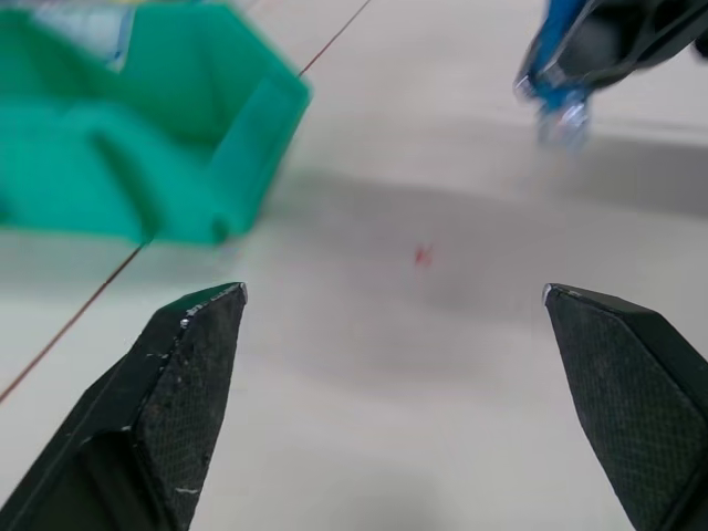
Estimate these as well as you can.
measured depth of pixel (191, 259) = 0.219 m.
measured depth of pixel (257, 129) = 0.216 m.
measured depth of pixel (48, 365) = 0.185 m.
measured depth of pixel (211, 406) = 0.079 m.
measured depth of pixel (63, 60) = 0.252 m.
measured depth of pixel (202, 194) = 0.182 m.
distance from camera to pixel (388, 291) = 0.196 m.
